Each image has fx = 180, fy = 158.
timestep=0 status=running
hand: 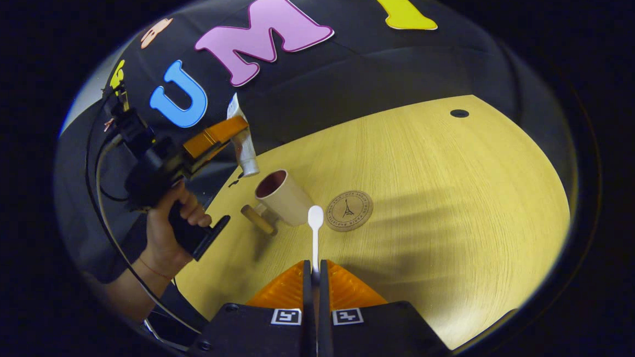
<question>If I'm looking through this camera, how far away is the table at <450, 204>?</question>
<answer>20.6 centimetres</answer>
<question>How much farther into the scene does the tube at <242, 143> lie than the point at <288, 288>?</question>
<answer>17.0 centimetres</answer>
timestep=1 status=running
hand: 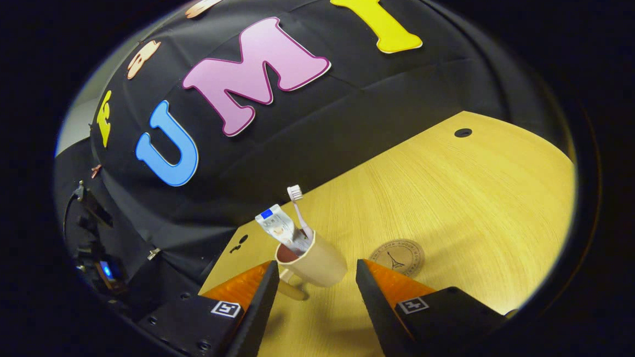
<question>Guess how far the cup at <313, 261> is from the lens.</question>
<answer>22.6 centimetres</answer>
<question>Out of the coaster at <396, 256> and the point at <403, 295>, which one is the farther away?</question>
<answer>The coaster at <396, 256></answer>
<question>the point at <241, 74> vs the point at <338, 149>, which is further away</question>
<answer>The point at <338, 149></answer>
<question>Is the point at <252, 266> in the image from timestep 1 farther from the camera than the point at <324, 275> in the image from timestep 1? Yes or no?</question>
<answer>Yes</answer>
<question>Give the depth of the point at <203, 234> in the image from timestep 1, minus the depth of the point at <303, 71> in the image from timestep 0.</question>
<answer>21.2 centimetres</answer>
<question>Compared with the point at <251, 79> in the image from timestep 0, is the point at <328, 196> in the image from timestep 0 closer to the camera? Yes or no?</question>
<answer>Yes</answer>
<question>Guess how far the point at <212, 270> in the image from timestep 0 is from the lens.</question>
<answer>35.5 centimetres</answer>
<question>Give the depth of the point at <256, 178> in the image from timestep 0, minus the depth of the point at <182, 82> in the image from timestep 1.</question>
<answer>26.8 centimetres</answer>
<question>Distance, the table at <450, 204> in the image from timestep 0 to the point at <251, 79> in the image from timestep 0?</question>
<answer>62.9 centimetres</answer>
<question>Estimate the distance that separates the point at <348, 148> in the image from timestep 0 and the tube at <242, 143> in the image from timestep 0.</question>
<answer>28.6 centimetres</answer>
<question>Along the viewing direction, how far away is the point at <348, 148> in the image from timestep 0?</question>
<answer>46.0 centimetres</answer>
